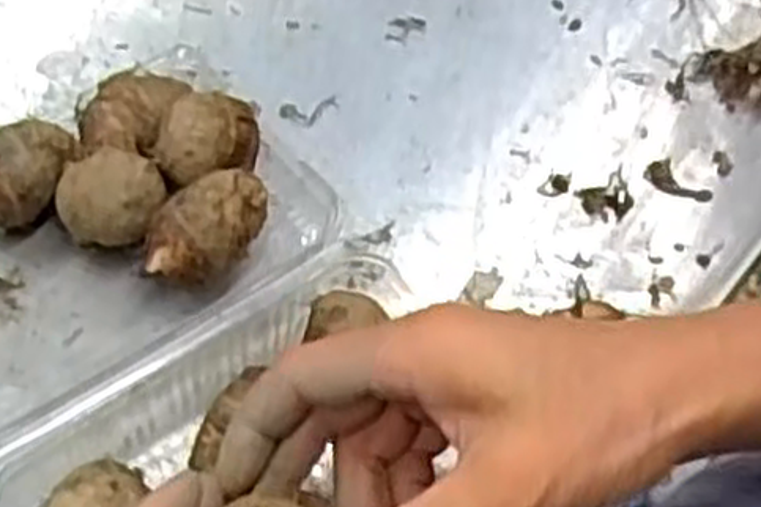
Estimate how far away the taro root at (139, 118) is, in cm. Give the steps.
Edges: (79, 147), (190, 87)
True span ≈ 5.2 cm
Span in pixels = √((190 − 79)² + (147 − 87)²) = 126 px
Focal length ≈ 1160 px
Distance from the camera = focal length × true span ÷ span in pixels = 1160 × 5.2 ÷ 126 = 47.9 cm
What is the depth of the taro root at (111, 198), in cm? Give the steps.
Edges: (54, 198), (166, 198)
True span ≈ 4.4 cm
Span in pixels = 166 − 54 = 112 px
Distance from the camera = focal length × true span ÷ span in pixels = 1160 × 4.4 ÷ 112 = 45.6 cm
